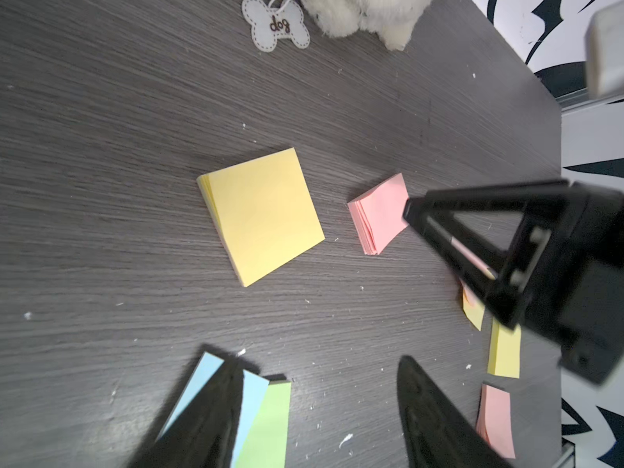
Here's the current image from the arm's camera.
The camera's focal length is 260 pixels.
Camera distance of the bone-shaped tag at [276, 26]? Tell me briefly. Roughly 20.2 cm.
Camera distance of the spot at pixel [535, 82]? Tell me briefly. Roughly 51.1 cm.
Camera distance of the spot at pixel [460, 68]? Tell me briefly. Roughly 35.5 cm.
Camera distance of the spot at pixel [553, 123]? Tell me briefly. Roughly 56.4 cm.
